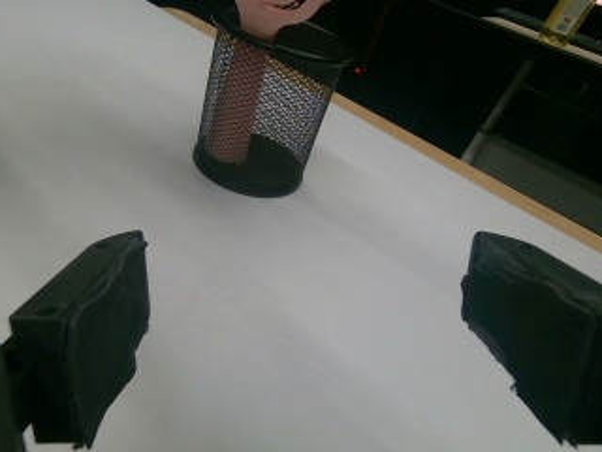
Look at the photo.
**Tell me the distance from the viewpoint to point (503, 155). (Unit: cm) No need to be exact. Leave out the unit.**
162

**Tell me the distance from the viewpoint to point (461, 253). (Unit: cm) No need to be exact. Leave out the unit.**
31

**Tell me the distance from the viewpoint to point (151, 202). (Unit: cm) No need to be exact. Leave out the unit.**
24

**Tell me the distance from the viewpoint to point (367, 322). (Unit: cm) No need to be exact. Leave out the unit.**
22

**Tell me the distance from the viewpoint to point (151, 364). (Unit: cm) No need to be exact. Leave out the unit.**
16

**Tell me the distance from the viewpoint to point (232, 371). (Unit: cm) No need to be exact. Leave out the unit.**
17

